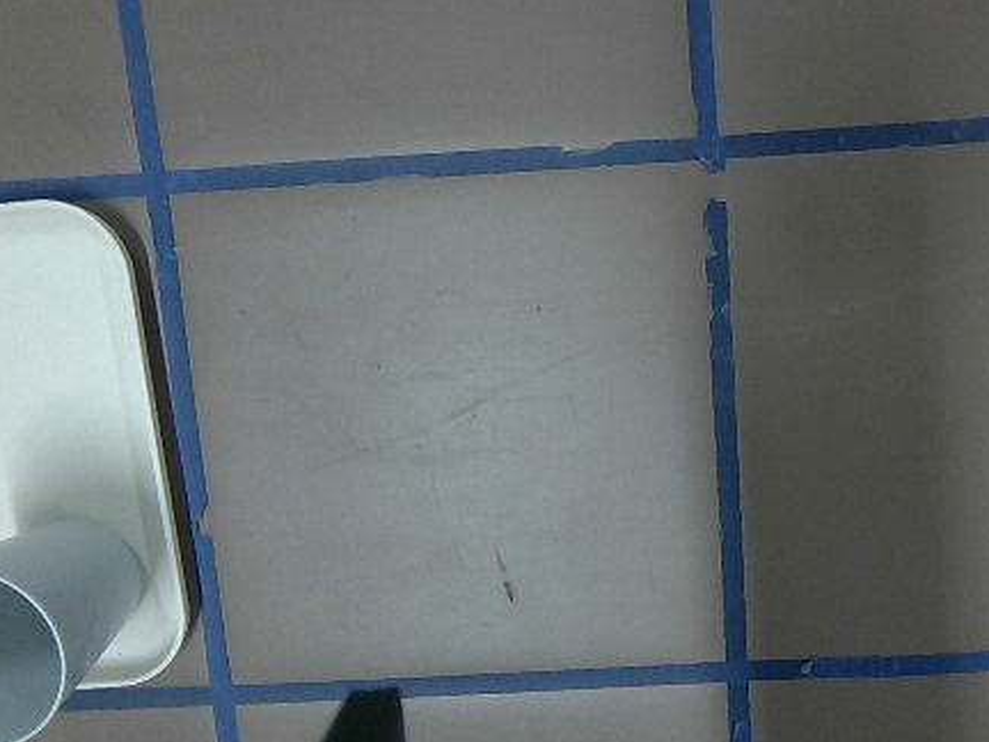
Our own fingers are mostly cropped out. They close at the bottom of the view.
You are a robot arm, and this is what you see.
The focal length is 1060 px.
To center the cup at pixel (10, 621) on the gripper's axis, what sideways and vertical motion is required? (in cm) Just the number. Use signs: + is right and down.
-29, 10
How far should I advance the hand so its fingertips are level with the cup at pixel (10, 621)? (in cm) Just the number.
29
